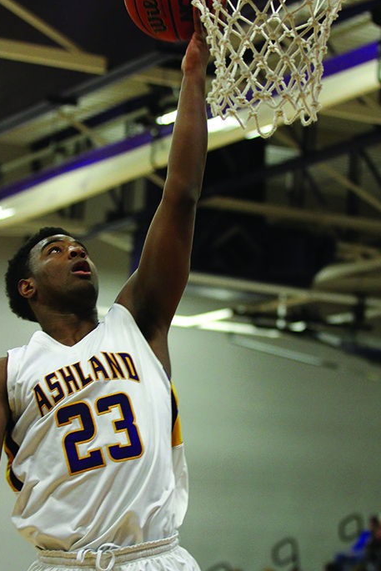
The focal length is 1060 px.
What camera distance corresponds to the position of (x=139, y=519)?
109 inches

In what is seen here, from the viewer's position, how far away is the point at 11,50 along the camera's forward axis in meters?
8.81

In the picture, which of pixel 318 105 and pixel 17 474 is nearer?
pixel 17 474

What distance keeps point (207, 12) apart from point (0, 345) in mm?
11310

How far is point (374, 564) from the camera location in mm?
16179

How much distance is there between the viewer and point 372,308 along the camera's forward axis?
15.1 meters

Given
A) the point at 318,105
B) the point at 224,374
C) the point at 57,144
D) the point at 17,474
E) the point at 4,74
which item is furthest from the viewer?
the point at 224,374

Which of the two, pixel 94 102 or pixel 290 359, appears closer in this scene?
pixel 94 102

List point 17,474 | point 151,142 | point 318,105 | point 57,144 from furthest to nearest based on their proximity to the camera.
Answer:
point 57,144, point 151,142, point 318,105, point 17,474

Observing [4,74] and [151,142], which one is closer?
[151,142]

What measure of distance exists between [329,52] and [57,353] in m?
7.34

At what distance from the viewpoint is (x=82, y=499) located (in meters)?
2.77

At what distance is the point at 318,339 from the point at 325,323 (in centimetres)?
29

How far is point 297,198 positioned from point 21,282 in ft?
36.8

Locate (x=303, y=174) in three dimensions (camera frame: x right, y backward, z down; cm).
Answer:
(150, -1412, -147)

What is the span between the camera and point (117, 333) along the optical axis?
3.03 metres

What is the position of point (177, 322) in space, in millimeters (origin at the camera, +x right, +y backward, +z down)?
(-186, -15845, 547)

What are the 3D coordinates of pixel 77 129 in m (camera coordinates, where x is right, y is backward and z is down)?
(-1.38, -12.90, -1.89)

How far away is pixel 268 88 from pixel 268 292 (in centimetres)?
973

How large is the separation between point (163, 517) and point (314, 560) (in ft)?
50.9

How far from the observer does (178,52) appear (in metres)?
8.30

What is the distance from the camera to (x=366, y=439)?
18.5 meters

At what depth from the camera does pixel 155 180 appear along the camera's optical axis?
34.2 ft
